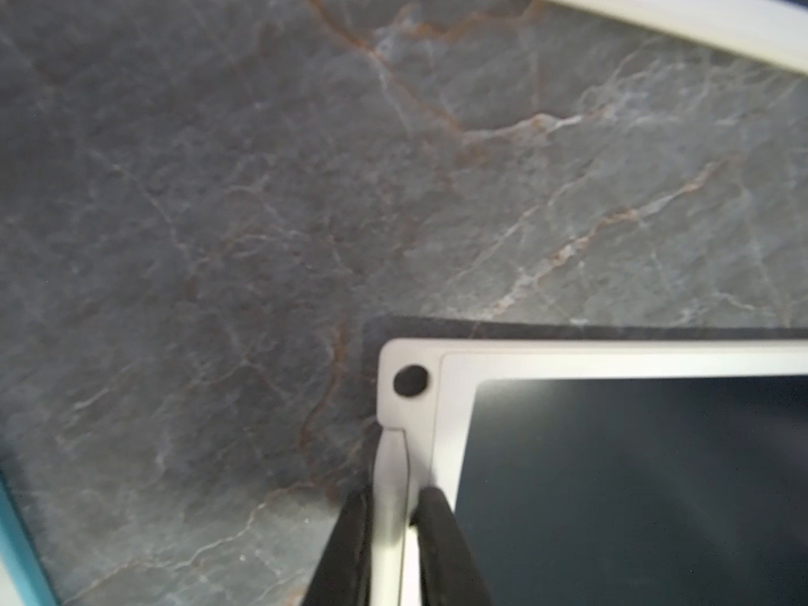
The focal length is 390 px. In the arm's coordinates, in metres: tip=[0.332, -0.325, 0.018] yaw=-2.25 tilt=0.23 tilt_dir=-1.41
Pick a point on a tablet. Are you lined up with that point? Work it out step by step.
Tablet: pixel (639, 548)
Going straight down, the gripper lands at: (383, 511)
Error right in the image: about 0.073 m
Error up in the image: about -0.022 m
Image right, in the arm's axes = (cos(yaw), sin(yaw)) = (cos(-2.25), sin(-2.25)) = (-0.628, -0.778)
Image up, in the arm's axes = (-sin(yaw), cos(yaw)) = (0.778, -0.628)
Move = error right * image right + error up * image up = 0.073 * (-0.628, -0.778) + (-0.022) * (0.778, -0.628) = (-0.063, -0.043) m
New position = tip + move = (0.332, -0.325) + (-0.063, -0.043) = (0.269, -0.368) m
Distance to move = sqrt((-0.063)^2 + (-0.043)^2) = 0.076 m
Lined up (within 0.02 m)? 0.076 >= 0.02, so no
